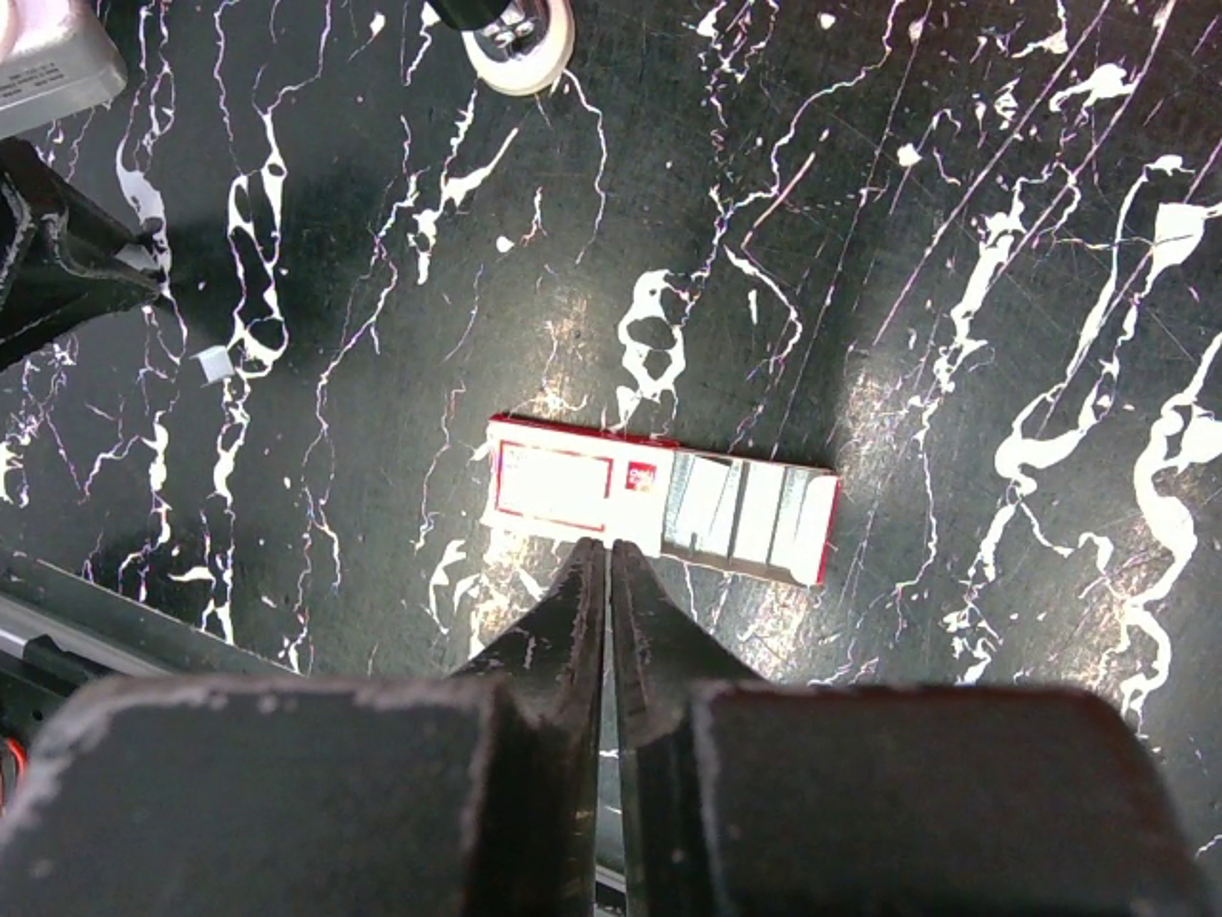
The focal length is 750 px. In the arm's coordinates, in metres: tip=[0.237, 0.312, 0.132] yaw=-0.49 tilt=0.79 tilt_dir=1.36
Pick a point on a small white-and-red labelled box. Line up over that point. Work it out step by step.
Small white-and-red labelled box: pixel (749, 516)
Where the gripper would land: (703, 487)
Gap right in the picture ≈ 0.015 m
Gap up in the picture ≈ -0.010 m
Picture right, in the arm's axes = (cos(yaw), sin(yaw)) = (cos(-0.49), sin(-0.49)) = (0.882, -0.471)
Picture up, in the arm's axes = (-sin(yaw), cos(yaw)) = (0.471, 0.882)
Move = gap right * picture right + gap up * picture up = 0.015 * (0.882, -0.471) + (-0.010) * (0.471, 0.882) = (0.009, -0.016) m
Target = tip + move = (0.237, 0.312) + (0.009, -0.016) = (0.246, 0.296) m
Length of the move = sqrt(0.009^2 + (-0.016)^2) = 0.018 m
Lined up before moving (within 0.02 m)? 0.018 < 0.02, so yes
